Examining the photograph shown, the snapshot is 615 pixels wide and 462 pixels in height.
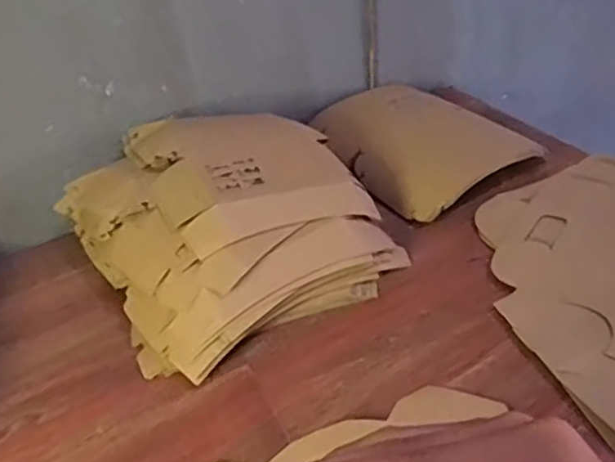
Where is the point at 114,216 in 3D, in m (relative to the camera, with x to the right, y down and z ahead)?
(-0.184, -0.018, 0.673)

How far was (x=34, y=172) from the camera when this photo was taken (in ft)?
2.600

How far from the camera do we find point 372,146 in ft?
2.569

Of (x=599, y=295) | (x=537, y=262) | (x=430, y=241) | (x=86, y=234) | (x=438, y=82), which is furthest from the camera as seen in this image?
(x=438, y=82)

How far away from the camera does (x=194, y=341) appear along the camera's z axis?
57.3cm

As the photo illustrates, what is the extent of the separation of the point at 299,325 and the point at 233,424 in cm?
10.7

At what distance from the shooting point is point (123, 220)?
66.5cm

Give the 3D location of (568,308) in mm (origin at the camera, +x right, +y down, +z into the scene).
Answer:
(229, 69, 533)

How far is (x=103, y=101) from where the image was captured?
2.579ft

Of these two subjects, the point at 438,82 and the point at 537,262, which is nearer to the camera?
the point at 537,262

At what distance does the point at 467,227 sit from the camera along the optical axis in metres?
0.657

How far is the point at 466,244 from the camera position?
0.641 metres

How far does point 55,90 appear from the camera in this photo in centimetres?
76.4

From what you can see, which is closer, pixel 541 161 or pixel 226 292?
pixel 226 292

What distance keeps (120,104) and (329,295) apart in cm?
37.2

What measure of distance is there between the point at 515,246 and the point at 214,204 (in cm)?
29.3

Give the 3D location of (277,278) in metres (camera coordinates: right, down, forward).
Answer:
(-0.023, 0.040, 0.591)

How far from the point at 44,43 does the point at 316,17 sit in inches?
12.55

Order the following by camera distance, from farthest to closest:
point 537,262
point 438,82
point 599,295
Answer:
point 438,82
point 537,262
point 599,295

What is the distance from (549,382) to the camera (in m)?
0.492

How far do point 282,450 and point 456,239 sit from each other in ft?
0.894

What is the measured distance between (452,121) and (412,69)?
23.0 cm

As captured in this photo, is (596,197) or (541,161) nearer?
(596,197)
